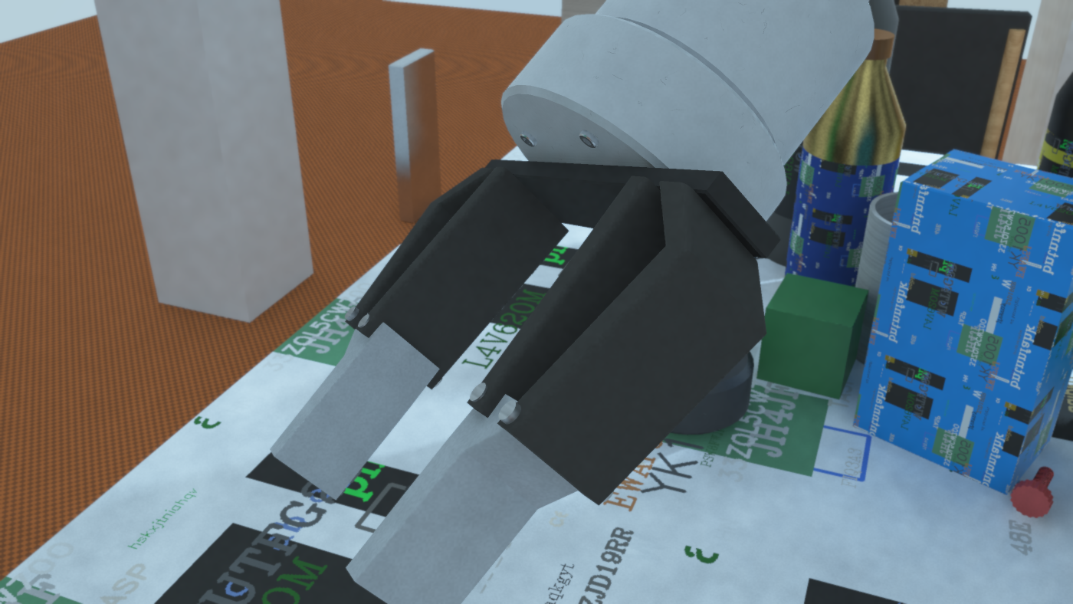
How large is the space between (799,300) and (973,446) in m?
0.13

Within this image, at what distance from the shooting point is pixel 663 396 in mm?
190

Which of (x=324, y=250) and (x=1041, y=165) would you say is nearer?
(x=1041, y=165)

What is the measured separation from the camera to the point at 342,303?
71.2cm

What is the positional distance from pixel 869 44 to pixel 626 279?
0.332ft

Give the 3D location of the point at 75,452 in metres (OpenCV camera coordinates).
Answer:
(-0.957, 0.313, 2.032)

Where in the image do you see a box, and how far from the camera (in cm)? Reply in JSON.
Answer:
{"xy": [973, 318], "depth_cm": 50.3}

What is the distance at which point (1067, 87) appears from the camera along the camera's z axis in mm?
677

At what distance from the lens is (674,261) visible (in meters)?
0.18

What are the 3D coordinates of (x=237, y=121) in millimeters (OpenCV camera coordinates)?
(-702, -425, 2303)

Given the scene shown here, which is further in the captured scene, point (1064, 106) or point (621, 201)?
point (1064, 106)

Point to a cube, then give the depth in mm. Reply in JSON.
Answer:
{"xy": [812, 335], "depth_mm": 594}

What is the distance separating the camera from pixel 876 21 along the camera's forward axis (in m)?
0.67

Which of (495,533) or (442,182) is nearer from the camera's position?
(495,533)

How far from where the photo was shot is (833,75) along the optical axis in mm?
246

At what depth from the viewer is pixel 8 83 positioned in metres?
4.32

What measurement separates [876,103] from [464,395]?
32.2cm

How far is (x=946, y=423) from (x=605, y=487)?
40.4 cm

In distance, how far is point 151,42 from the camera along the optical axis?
219.8cm
